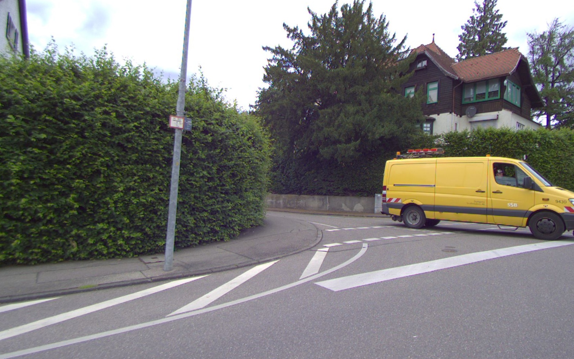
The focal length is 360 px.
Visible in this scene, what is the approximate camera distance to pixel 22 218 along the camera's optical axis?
6.27m

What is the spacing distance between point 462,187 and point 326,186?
45.6ft

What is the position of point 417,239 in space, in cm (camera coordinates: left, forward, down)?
(-338, 944, 149)

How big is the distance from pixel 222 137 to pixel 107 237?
3.41 meters

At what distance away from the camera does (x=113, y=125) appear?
23.0 ft

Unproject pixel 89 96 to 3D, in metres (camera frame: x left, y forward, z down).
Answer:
(3.99, 7.02, -1.60)

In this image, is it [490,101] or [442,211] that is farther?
[490,101]

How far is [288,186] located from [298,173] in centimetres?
129

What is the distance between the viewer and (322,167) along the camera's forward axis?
25116 millimetres

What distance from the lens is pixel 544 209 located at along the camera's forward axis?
33.4 ft

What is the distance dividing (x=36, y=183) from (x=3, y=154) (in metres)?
0.71

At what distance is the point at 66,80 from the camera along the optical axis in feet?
23.4

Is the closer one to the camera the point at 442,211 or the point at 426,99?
the point at 442,211

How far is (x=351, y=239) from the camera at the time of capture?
9.36 m

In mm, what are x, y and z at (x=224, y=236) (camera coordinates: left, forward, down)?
(1535, 8667, 1321)

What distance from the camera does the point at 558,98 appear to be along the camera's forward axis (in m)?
42.7

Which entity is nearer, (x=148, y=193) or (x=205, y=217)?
(x=148, y=193)

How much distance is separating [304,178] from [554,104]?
34.6 meters

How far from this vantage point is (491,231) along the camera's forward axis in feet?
37.9

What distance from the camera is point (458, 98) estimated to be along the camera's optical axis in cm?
3017

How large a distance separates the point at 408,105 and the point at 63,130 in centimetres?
1891

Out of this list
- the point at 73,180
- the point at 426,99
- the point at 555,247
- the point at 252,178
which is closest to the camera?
the point at 73,180

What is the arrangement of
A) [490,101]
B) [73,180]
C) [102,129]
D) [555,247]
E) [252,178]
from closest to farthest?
[73,180] < [102,129] < [555,247] < [252,178] < [490,101]
